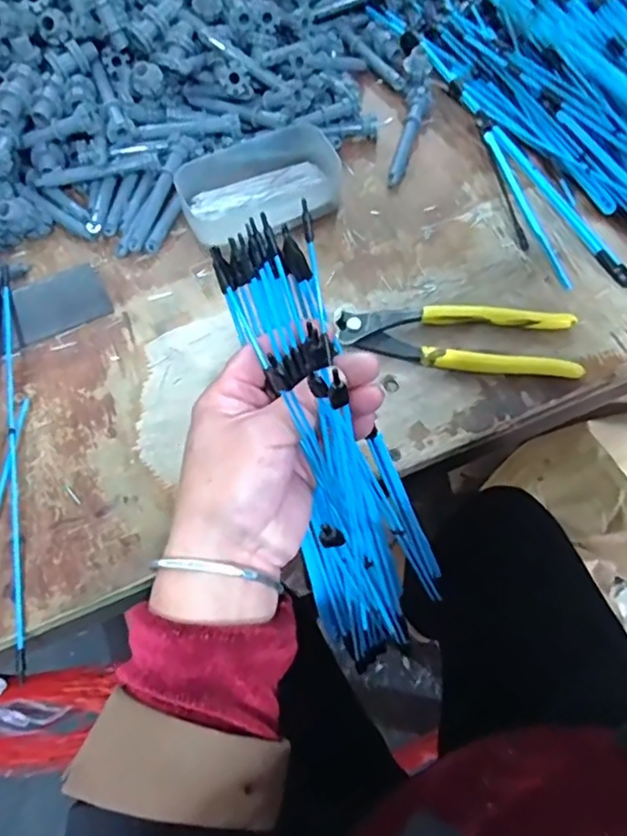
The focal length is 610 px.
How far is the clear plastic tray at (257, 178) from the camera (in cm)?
46.3
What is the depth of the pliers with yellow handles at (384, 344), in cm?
41.5
